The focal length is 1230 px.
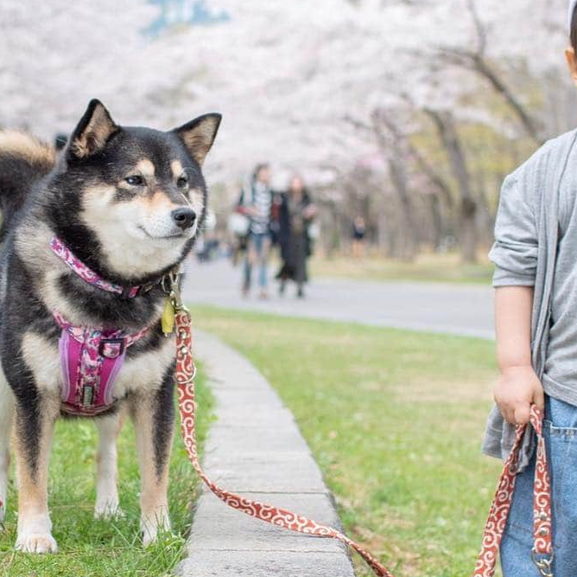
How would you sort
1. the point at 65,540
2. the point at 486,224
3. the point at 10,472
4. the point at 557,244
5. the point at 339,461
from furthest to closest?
the point at 486,224 > the point at 339,461 > the point at 10,472 > the point at 65,540 > the point at 557,244

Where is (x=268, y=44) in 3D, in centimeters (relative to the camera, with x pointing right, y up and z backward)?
(-56, 681, -3452)

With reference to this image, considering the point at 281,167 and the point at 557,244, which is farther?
the point at 281,167

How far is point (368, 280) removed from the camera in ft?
85.1

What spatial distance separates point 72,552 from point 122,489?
100 centimetres

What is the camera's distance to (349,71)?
27.3 m

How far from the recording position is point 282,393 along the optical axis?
25.9 feet

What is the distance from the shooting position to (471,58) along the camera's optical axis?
24166 millimetres

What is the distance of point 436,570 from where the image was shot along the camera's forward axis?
4316mm

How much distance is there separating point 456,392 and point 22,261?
208 inches

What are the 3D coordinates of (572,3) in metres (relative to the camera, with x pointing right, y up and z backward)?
(0.70, 0.71, -3.03)

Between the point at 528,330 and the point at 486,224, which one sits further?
the point at 486,224

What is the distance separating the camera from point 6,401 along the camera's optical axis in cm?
418

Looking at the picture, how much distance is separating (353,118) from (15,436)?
32158 millimetres

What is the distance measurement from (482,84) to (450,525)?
29.8 m

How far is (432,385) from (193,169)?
5.30m

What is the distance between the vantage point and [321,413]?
7.24 m

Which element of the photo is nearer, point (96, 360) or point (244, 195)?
point (96, 360)

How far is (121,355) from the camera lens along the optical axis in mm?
3512

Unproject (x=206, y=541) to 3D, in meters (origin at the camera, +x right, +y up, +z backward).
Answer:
(-0.23, -0.71, -3.45)

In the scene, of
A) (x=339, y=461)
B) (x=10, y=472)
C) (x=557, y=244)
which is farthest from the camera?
(x=339, y=461)

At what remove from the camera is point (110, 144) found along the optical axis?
361 centimetres

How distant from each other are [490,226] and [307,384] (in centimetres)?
4304
